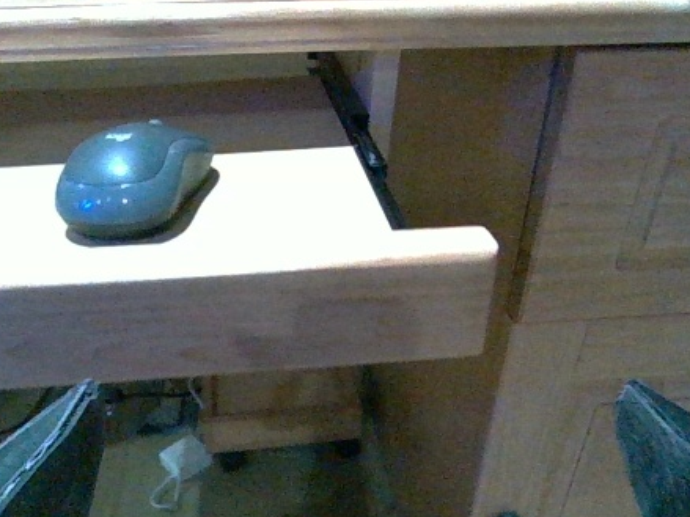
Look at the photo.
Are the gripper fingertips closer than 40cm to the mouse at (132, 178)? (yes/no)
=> Yes
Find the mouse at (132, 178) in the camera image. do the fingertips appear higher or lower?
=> Lower
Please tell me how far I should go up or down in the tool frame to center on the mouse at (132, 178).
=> Down 2.4cm
